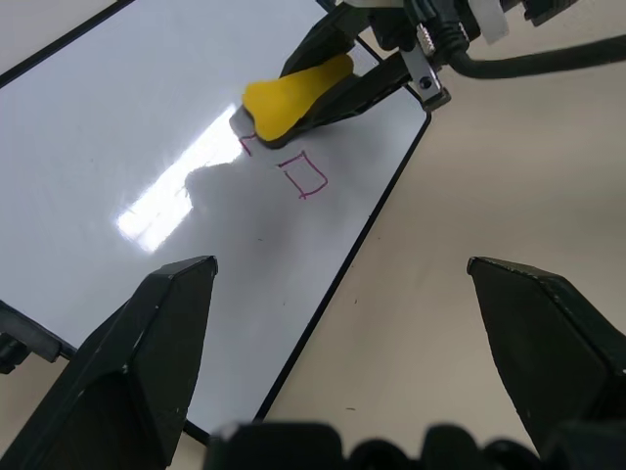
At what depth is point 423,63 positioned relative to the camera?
6.04 inches

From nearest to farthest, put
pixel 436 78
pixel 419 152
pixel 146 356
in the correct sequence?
pixel 146 356 < pixel 436 78 < pixel 419 152

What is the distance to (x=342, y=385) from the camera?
21.3 centimetres

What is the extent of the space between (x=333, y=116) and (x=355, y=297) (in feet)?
0.347

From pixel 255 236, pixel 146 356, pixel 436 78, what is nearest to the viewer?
pixel 146 356

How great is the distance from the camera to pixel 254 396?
18.8 centimetres

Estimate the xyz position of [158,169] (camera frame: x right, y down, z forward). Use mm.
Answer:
(-78, -34, 196)

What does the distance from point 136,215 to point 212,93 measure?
0.086m

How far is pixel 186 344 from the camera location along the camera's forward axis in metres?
0.079

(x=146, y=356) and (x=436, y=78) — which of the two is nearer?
(x=146, y=356)

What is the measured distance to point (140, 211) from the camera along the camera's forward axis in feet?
0.610

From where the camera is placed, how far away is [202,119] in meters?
0.214

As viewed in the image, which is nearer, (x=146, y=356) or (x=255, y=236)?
(x=146, y=356)

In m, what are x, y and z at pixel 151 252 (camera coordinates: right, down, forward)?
(-0.077, 0.007, 0.182)

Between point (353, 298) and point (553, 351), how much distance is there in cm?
16.4

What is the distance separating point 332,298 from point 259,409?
7.1 centimetres

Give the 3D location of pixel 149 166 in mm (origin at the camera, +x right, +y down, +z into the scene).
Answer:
(-82, -35, 194)

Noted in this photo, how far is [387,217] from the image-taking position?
259mm

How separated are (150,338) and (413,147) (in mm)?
254

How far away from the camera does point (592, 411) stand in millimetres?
62

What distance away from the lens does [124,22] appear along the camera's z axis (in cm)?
21.1

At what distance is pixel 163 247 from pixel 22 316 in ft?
0.203

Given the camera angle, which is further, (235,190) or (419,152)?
(419,152)
